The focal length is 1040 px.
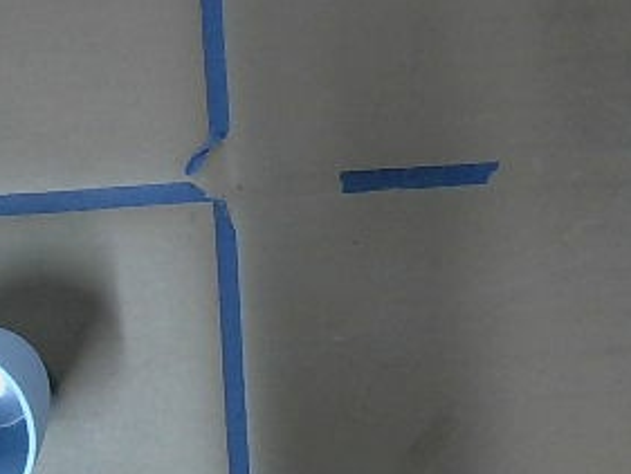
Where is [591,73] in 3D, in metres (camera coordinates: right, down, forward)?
(0.127, -0.076, 0.500)

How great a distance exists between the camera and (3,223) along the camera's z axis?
482 mm

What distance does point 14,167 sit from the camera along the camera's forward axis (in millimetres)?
480

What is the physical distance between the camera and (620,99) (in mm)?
503

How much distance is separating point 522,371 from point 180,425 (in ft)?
0.544

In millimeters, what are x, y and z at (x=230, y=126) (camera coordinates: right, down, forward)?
(-40, -52, 487)

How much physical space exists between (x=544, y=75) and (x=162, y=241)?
0.194 metres

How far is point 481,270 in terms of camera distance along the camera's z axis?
19.87 inches

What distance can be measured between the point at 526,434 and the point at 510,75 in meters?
0.172

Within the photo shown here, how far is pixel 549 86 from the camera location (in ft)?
1.637

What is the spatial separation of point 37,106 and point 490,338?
0.242 meters

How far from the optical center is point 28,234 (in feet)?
1.586

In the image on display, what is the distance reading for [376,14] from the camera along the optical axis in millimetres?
489

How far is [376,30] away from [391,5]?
1.3 cm

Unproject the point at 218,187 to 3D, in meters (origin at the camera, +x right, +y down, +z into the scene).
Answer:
(-0.046, -0.023, 0.490)

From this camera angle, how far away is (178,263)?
49.1 cm

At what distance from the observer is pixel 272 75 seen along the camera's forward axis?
48.7 centimetres

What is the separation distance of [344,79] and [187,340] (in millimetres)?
144
